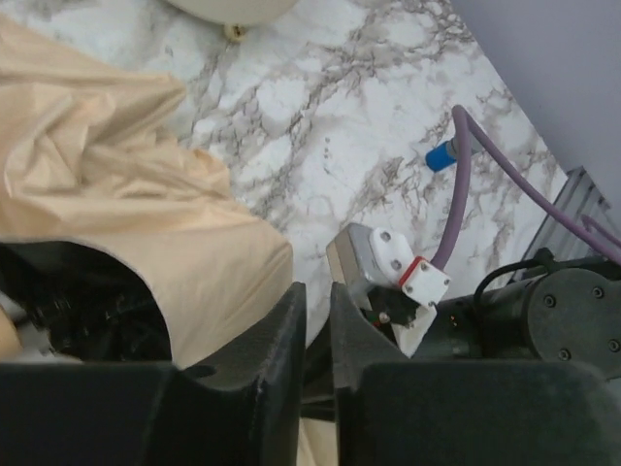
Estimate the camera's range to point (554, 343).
7.9 in

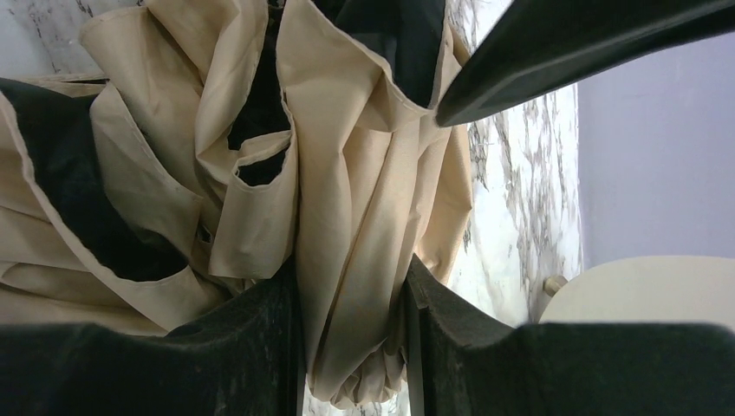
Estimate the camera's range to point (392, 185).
4.0 in

